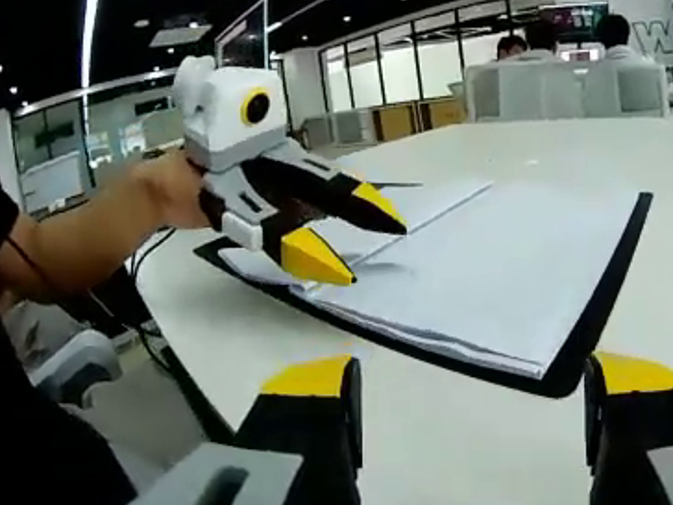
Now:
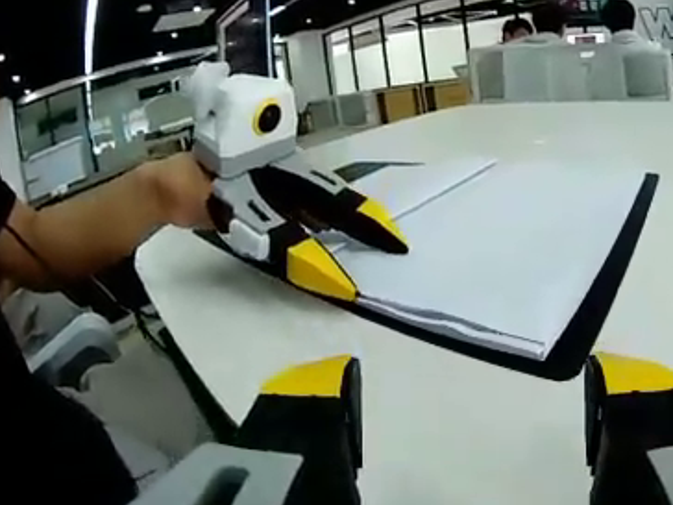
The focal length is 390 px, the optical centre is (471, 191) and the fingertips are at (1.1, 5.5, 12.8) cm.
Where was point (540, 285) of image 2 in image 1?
[536, 306]
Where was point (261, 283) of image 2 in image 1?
[263, 305]
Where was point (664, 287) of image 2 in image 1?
[658, 303]
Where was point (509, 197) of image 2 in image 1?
[505, 217]
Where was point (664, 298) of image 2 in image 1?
[658, 314]
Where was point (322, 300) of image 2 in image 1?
[323, 320]
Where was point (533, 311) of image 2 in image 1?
[530, 332]
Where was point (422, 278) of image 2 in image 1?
[422, 298]
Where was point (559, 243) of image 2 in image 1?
[555, 263]
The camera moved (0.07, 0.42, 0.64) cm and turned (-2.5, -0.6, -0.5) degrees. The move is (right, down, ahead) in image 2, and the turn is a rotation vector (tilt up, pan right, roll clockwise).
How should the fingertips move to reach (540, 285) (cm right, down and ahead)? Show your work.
In image 1: (536, 306)
Lens distortion: small
With the camera's turn undone = (536, 306) rotated by (2.5, 0.6, 0.5) degrees = (538, 288)
Shift in y = 288 - 285 = 3 px, too small to triangulate
Estimated depth ≈ 22.4 cm
Right of the camera ≈ 4.0 cm
Down from the camera ≈ 5.6 cm
From the fingertips = (right, down, depth) - fingertips = (4.0, 5.6, 22.4) - (1.1, 5.5, 12.8) = (2.9, 0.1, 9.6) cm
Is that point where the fingertips would close? no
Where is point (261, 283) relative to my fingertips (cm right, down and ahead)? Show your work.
In image 1: (263, 305)
Lens distortion: too large to triangulate
Estimated depth ≈ 26.9 cm
Right of the camera ≈ -16.6 cm
Down from the camera ≈ 7.3 cm
From the fingertips = (right, down, depth) - fingertips = (-16.6, 7.3, 26.9) - (1.1, 5.5, 12.8) = (-17.7, 1.8, 14.1) cm
Is that point where the fingertips would close? no
